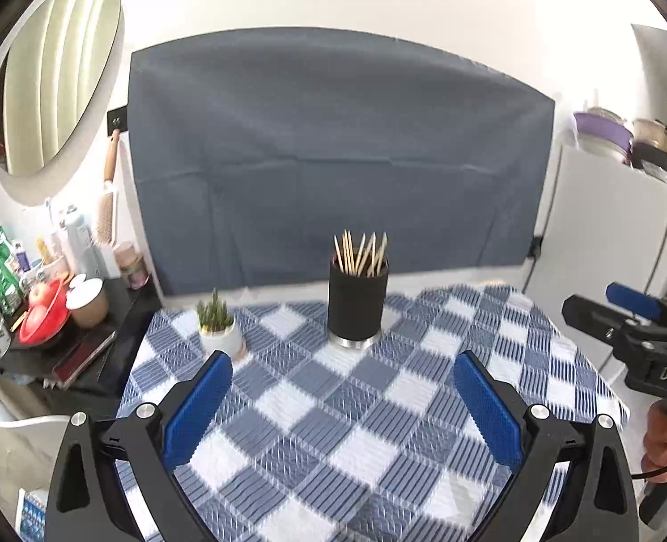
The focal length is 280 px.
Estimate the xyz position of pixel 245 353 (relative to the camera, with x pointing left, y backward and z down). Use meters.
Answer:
(0.169, -0.491, 0.157)

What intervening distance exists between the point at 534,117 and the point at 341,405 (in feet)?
3.019

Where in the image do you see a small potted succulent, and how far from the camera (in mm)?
(218,327), 447 mm

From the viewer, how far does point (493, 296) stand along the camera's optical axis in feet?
2.216

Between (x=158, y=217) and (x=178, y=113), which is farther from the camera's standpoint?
(x=158, y=217)

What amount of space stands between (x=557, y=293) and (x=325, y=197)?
0.857 meters

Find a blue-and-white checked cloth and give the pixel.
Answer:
(387,414)

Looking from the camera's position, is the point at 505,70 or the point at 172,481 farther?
the point at 505,70

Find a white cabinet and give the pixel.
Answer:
[611, 235]

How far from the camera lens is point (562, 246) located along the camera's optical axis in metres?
0.708

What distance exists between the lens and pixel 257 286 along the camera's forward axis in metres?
0.674

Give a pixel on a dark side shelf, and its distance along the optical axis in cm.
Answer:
(117, 306), 47.5 cm

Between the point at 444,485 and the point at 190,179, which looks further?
the point at 190,179

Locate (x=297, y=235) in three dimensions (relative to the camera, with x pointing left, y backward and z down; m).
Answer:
(0.083, -0.629, -0.082)

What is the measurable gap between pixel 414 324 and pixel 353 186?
1.103 ft

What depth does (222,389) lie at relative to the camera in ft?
0.324

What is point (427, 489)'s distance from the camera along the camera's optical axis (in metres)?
0.267

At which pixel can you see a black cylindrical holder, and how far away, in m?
[357, 305], 0.472 m

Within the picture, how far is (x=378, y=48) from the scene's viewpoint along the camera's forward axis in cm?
44.3

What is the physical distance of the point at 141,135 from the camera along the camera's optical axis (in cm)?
43.7

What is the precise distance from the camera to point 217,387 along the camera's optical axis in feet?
0.309

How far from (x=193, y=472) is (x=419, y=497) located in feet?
1.022
